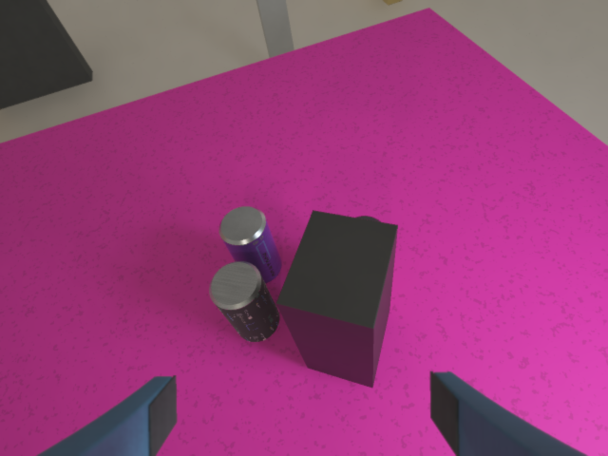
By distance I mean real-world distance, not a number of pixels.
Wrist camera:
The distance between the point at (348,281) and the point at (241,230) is 210 mm.
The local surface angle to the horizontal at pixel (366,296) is 0 degrees.
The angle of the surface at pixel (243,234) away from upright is 89 degrees.
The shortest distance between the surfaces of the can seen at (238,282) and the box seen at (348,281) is 59 mm.
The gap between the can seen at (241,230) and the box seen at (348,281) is 89 mm.
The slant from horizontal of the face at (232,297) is 0 degrees.
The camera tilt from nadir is 37 degrees.
